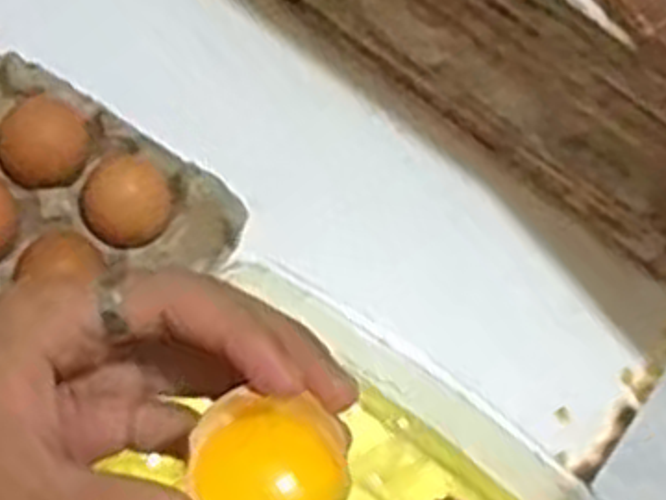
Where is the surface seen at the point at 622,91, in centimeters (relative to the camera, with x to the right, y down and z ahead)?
(11.8, -6.6, 57.1)

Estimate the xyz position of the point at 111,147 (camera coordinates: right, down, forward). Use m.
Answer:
(-0.102, -0.048, 0.581)

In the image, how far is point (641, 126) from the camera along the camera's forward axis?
0.596 m

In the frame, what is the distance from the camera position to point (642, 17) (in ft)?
1.664

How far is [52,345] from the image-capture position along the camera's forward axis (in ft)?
1.035

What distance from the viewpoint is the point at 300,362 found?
0.318m

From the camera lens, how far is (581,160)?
623 millimetres

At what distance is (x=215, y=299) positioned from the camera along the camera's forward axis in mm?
314

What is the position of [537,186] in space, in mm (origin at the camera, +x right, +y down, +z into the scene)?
(96, -31, 651)

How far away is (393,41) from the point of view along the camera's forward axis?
62.8 cm

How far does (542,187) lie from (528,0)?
127mm

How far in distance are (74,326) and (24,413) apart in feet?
0.084

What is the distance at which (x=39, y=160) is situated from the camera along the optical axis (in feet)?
1.881

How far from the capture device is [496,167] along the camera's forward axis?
658 millimetres
